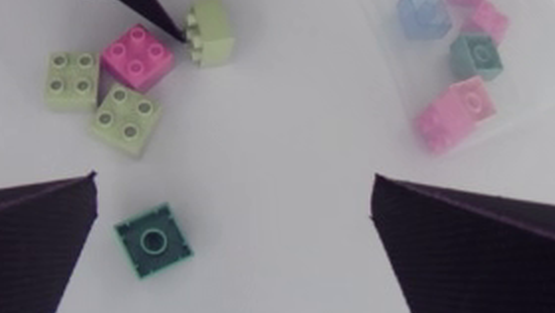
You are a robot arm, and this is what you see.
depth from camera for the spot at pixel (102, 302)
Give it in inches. 8.9 inches
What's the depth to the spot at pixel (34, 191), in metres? 0.074 metres
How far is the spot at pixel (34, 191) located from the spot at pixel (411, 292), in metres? 0.075 metres
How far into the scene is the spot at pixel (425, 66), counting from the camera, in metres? 0.272 metres
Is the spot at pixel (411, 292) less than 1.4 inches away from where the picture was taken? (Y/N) N
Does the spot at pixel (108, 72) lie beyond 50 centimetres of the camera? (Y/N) N
